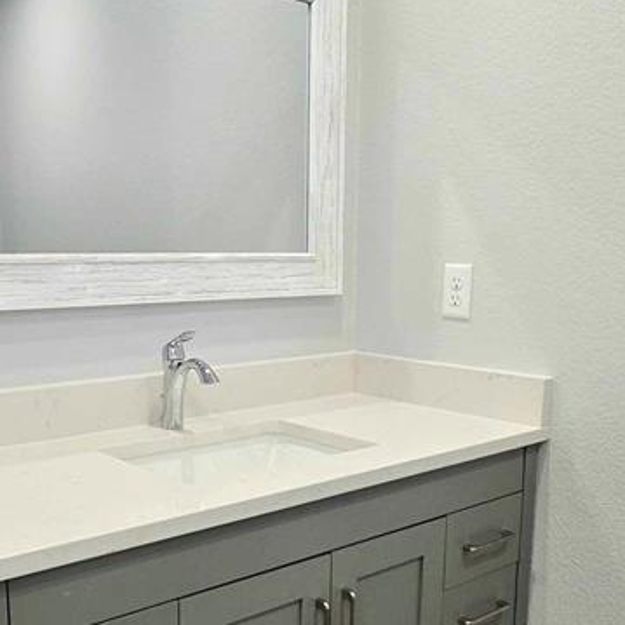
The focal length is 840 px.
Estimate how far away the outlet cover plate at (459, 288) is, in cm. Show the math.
Edges: (458, 263), (455, 320)
Physical size: about 12.7 cm
Apparent size = sqrt((458 - 455)^2 + (320 - 263)^2) = 57 px
Depth = focal length * physical size / apparent size = 840 * 12.7 / 57 = 187.2 cm
